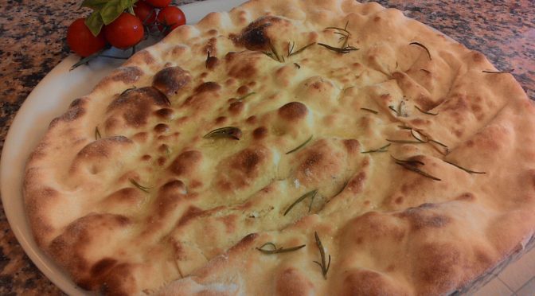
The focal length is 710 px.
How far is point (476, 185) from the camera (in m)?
0.396
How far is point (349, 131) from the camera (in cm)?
42.6
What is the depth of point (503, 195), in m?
0.393
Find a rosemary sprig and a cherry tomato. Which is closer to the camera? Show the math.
Rosemary sprig: pixel (417, 138), depth ≈ 41.4 cm
Cherry tomato: pixel (83, 39), depth ≈ 52.0 cm
Compare the depths: 41.4 < 52.0
Answer: rosemary sprig
